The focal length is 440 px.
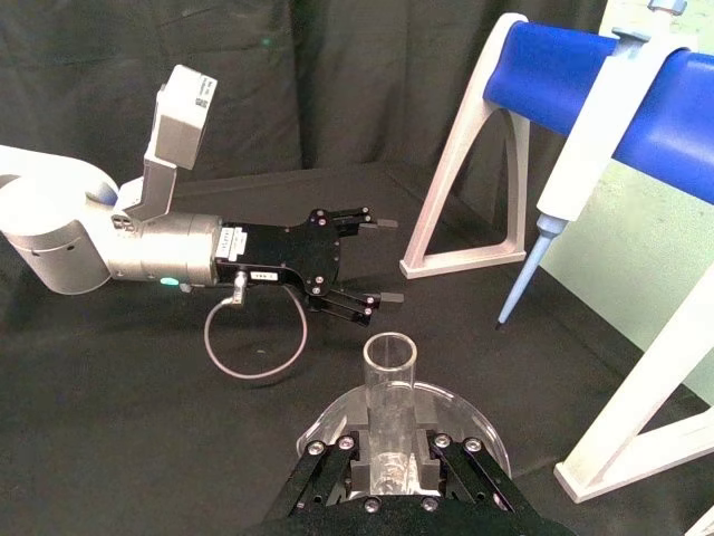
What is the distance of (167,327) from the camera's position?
0.440m

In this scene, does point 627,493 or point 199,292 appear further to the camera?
point 199,292

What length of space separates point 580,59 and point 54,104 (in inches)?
26.34

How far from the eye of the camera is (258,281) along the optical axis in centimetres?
35.1

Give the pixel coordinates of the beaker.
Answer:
(480, 429)

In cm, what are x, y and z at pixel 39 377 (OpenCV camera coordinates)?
(-27.8, 9.6, 38.3)

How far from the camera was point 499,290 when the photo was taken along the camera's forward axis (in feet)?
1.678

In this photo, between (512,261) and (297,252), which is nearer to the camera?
(297,252)

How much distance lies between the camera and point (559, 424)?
14.42 inches

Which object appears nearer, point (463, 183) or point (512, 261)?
point (512, 261)

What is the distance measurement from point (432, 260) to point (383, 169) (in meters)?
0.305

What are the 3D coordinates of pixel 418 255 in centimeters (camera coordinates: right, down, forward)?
(7.4, -1.7, 51.8)

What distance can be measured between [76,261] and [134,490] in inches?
6.74

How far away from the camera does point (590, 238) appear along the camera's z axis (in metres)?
0.823

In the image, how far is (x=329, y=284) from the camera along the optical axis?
0.340m

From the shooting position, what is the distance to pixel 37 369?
39.0 cm

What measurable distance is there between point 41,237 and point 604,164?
38.3cm

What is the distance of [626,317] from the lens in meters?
0.785
